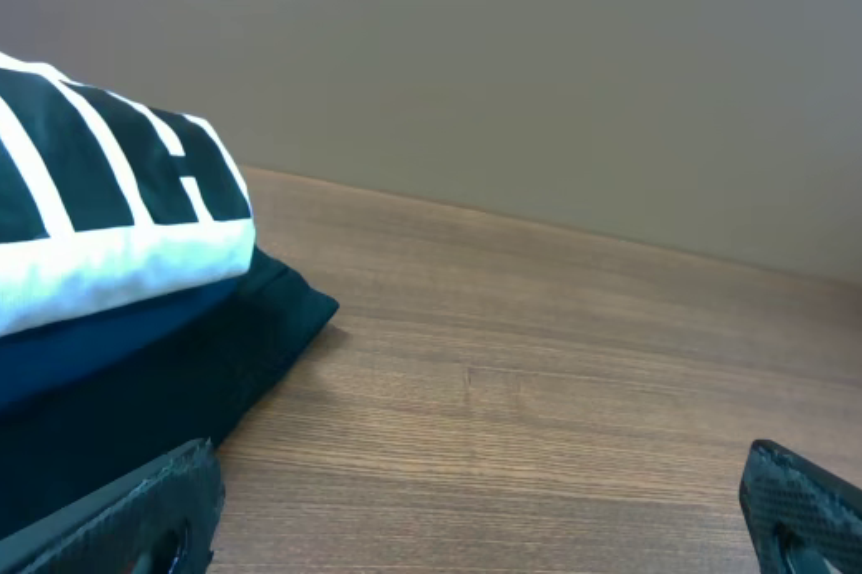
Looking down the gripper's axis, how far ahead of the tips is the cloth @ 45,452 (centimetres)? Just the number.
7.4

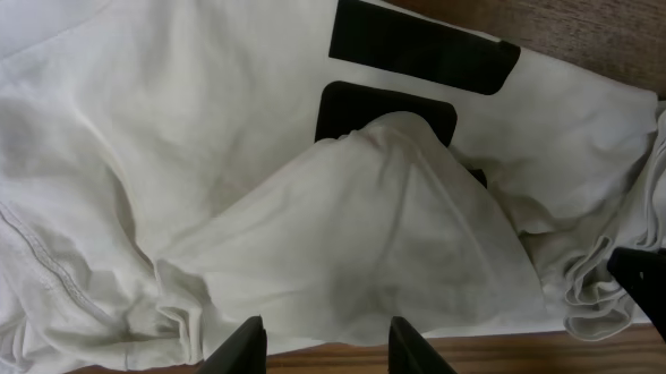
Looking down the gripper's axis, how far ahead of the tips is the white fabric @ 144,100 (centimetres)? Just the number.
7.4

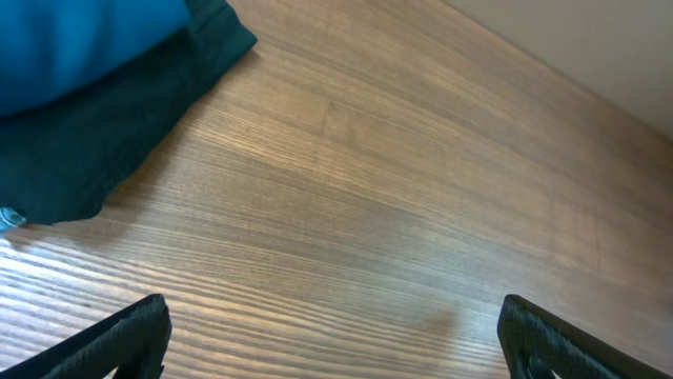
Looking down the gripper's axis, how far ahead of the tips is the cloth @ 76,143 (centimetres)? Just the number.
13.1

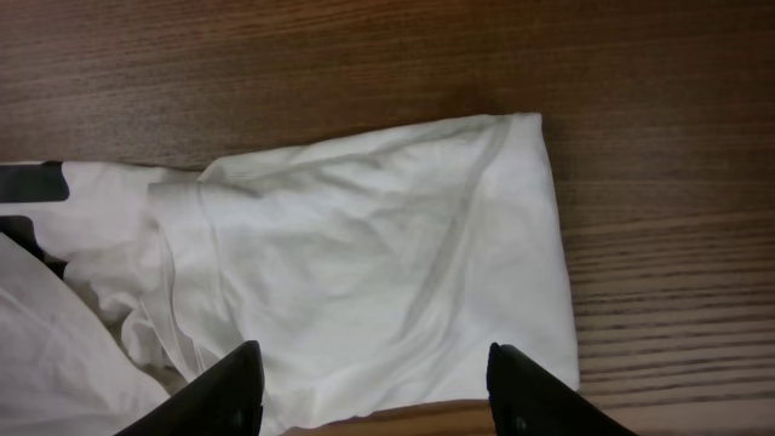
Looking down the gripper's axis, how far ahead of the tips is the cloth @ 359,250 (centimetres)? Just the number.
10.7

